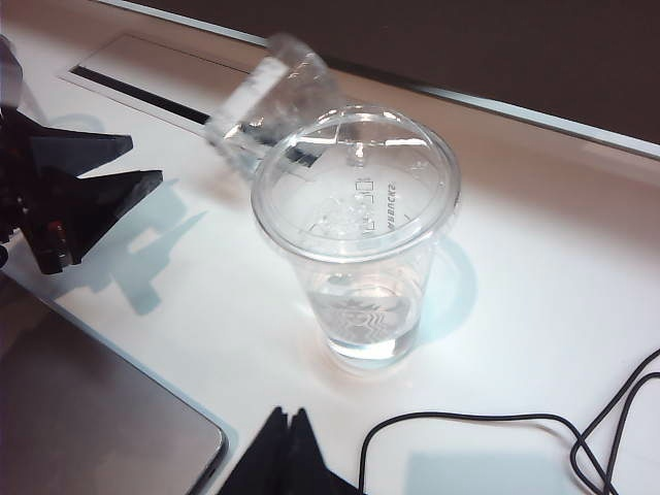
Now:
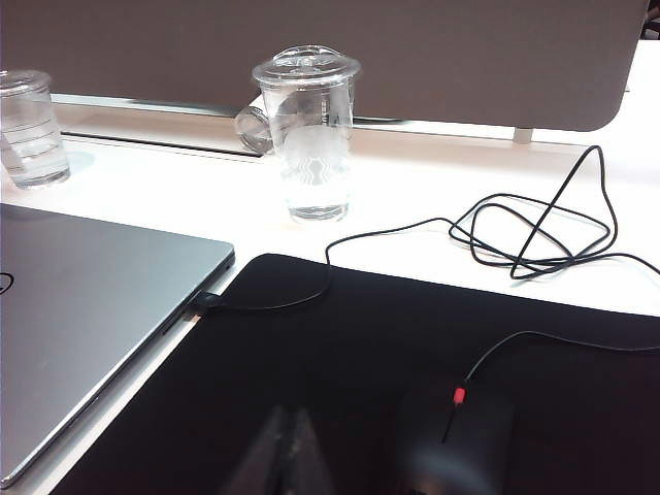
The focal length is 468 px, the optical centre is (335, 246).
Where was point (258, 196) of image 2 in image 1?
[292, 267]
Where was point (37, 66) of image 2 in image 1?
out of view
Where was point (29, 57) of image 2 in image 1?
out of view
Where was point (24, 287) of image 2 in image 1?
out of view
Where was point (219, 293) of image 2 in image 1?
out of view
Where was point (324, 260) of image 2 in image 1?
[356, 474]
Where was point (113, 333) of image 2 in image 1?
out of view
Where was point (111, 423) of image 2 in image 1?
out of view
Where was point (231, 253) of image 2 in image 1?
[220, 448]
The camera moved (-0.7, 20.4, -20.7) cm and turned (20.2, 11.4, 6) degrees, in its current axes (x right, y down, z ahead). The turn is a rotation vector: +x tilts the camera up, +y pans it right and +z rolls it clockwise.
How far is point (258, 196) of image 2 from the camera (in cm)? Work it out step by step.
In image 1: (292, 267)
Lens distortion: small
Corrected for the turn = (292, 267) rotated by (-20.2, -11.4, -6) degrees = (198, 458)
Shift in y = 458 - 196 = 262 px
Pixels from centre = 458 - 246 = 212 px
Depth = (focal length × move down - pixels from centre × move ahead) / shift = (468 × 20.4 - 212 × (-20.7)) / 262 = (9547.2 - (-4388.4)) / 262 = 13935.6 / 262 = 53.2 cm
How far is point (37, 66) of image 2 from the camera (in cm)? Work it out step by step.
In image 1: out of view, so can't triangulate
Estimated depth ≈ 86.1 cm
